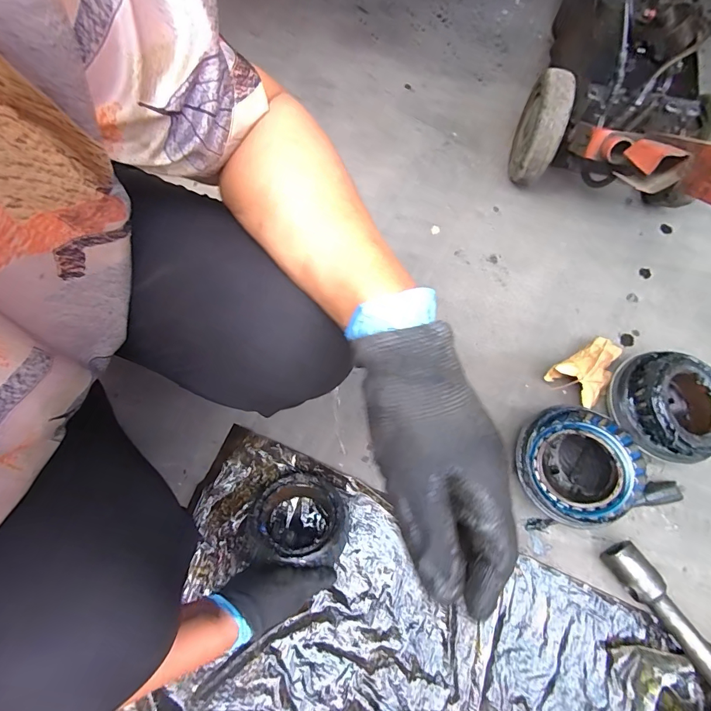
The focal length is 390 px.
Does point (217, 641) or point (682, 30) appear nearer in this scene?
point (217, 641)

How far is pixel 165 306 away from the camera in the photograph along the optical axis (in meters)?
0.285

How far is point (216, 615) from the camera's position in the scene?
0.396m

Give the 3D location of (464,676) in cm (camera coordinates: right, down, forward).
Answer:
(14.5, 42.6, 51.7)

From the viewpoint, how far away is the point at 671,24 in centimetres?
61.1

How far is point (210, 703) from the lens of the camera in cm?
51.1

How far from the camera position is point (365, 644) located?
1.734ft

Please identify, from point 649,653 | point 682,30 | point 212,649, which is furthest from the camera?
point 682,30

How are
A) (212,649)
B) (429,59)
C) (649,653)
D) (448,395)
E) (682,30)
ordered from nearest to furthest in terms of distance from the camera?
(448,395), (212,649), (649,653), (682,30), (429,59)

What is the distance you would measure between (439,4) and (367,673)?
4.421 ft

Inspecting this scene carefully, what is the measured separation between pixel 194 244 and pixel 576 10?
102.8 centimetres

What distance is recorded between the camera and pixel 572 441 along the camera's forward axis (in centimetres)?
61.3

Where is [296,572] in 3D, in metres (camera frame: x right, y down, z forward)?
(-0.070, 0.256, 0.462)

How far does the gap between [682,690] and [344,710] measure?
0.434 meters

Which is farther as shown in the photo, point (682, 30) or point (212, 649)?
point (682, 30)

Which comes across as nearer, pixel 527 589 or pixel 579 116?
pixel 527 589

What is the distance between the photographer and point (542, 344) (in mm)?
661

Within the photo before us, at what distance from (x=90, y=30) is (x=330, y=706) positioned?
2.280ft

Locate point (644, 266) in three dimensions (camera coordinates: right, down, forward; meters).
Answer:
(0.519, -0.160, 0.702)

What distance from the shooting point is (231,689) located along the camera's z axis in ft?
1.692

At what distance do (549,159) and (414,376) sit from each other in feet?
2.128

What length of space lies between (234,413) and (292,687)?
0.383 m

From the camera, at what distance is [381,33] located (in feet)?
3.014
